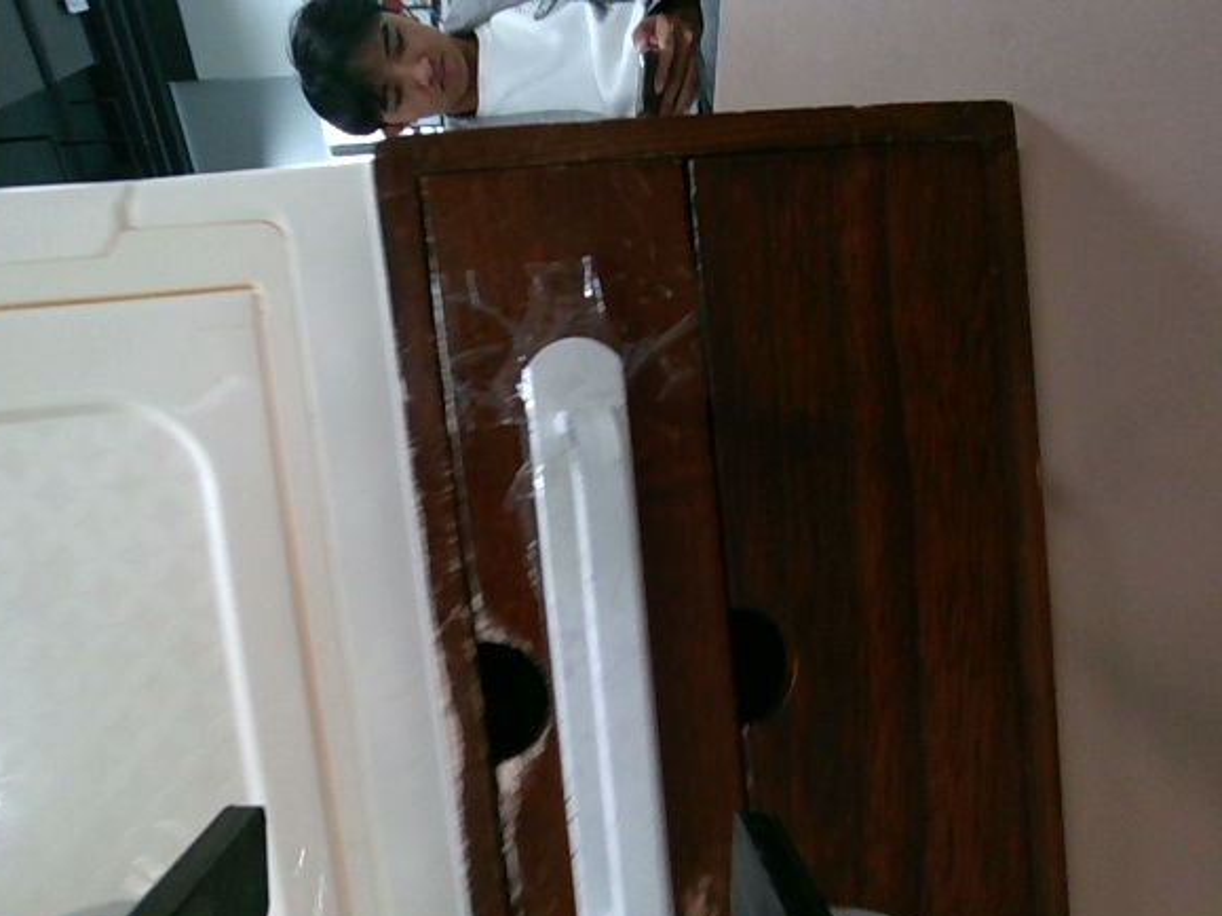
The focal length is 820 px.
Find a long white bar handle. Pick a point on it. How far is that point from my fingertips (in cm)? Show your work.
Where the fingertips would meet: at (491, 780), depth: about 16.3 cm
Long white bar handle: at (602, 678), depth: about 24.4 cm
Ahead = object depth - fingertip depth = 24.4 - 16.3 = 8.1 cm
Right of the fingertips: about 2.7 cm
Down from the fingertips: about -0.5 cm
Straight-line distance = sqrt(ahead^2 + right^2 + down^2) = sqrt(8.1^2 + 2.7^2 + (-0.5)^2) = 8.6 cm
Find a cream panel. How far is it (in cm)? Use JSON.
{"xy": [83, 594], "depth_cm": 25.3}
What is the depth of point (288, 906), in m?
0.267
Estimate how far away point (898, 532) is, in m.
0.272
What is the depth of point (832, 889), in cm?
27.8
